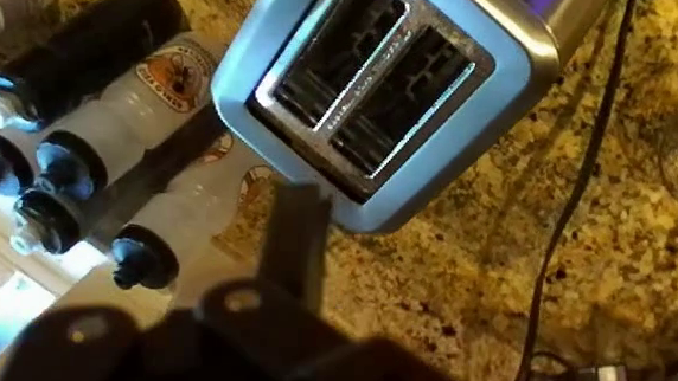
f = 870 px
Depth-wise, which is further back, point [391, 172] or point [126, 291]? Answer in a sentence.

It's point [126, 291].

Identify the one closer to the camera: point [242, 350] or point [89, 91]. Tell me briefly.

Closer: point [242, 350]

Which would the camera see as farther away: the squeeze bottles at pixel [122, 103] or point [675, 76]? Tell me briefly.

the squeeze bottles at pixel [122, 103]

